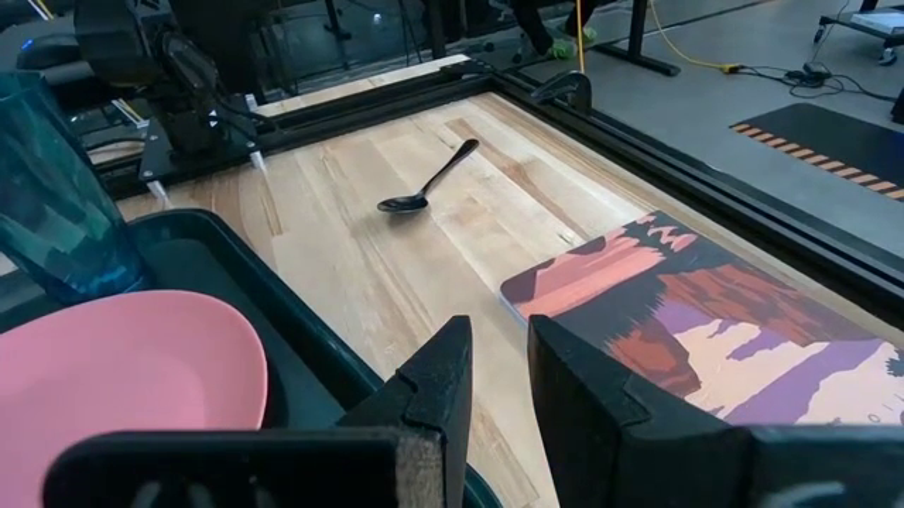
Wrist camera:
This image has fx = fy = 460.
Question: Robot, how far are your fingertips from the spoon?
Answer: I'd put it at 306 millimetres.

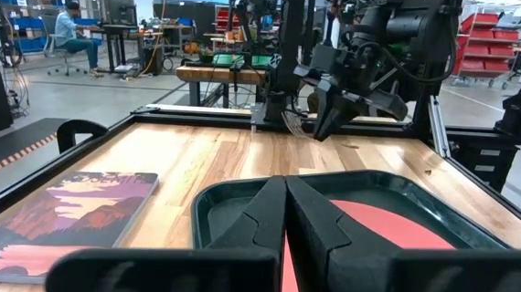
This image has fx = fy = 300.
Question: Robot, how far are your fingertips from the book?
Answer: I'd put it at 382 millimetres.

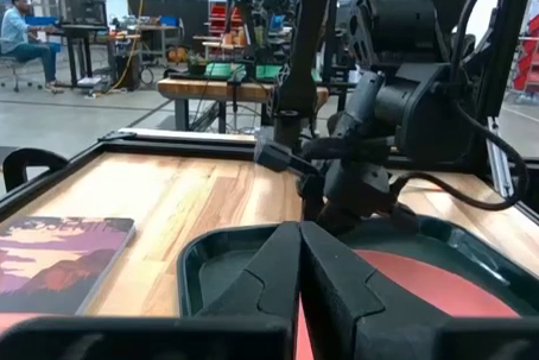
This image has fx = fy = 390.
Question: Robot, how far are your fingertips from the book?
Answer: I'd put it at 380 millimetres.

